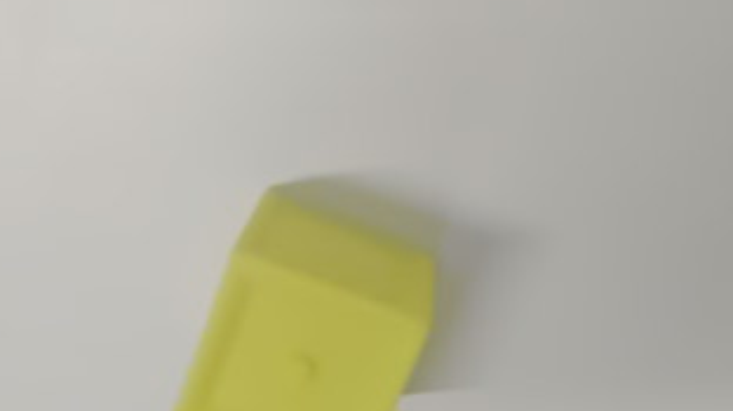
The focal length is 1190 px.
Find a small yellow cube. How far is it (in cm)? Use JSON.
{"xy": [318, 322], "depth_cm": 30.6}
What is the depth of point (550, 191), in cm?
35.5
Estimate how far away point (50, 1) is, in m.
0.333
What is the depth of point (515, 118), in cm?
34.8
